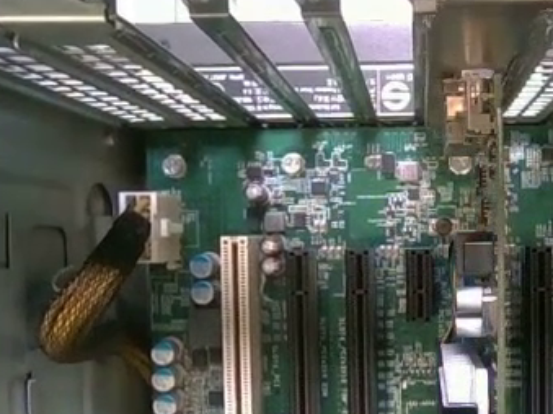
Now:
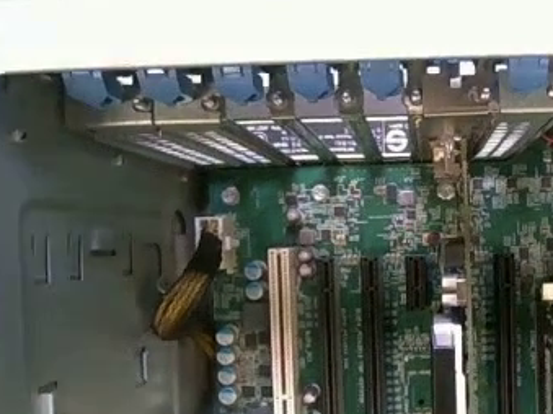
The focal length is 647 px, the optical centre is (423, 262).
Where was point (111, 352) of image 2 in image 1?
out of view
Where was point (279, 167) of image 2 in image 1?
[239, 128]
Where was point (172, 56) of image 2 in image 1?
out of view
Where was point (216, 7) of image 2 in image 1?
out of view
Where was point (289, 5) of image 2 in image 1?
out of view
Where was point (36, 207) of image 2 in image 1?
out of view
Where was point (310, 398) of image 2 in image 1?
out of view
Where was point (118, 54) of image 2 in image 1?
out of view
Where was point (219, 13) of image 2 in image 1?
out of view
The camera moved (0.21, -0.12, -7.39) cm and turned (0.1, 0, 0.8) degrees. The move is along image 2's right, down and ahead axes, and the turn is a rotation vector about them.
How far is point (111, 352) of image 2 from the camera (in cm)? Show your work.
Match in image 1: out of view, so can't triangulate
Estimated depth ≈ 21.8 cm
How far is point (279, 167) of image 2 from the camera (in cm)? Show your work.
Match in image 1: (239, 128)
Lens distortion: small
Corrected for the turn = (239, 128) rotated by (-0.1, 0, -0.8) degrees = (237, 132)
Disparity in x = 237 − 279 = -42 px
Pixels from centre = 237 − 423 = -186 px
Depth = (focal length × move right − pixels from centre × move ahead) / disparity = (647 × 0.21 − (-186) × (-7.39)) / (-42) = (135.87 − 1374.54) / (-42) = -1238.67 / (-42) = 29.5 cm
